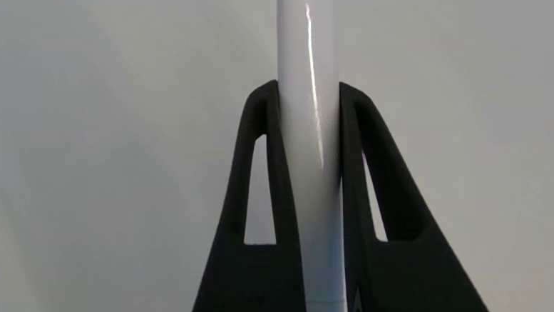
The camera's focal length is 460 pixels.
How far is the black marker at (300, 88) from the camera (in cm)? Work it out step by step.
Actual span: about 1.5 cm
Endpoints: (279, 89), (339, 87)
Span in the image = sqrt((339 - 279)^2 + (89 - 87)^2) = 60 px
Distance = focal length * actual span / span in the image = 460 * 1.5 / 60 = 11.5 cm
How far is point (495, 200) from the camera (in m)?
0.213
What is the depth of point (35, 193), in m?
0.203
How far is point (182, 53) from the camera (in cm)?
22.8
